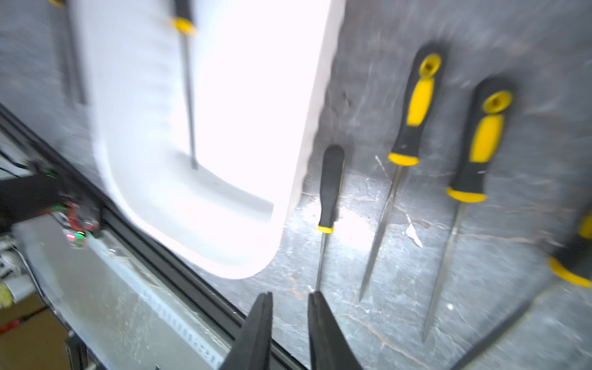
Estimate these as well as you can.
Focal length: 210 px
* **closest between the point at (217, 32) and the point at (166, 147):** the point at (217, 32)
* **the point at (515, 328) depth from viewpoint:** 13.5 centimeters
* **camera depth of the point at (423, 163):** 13.4 centimeters
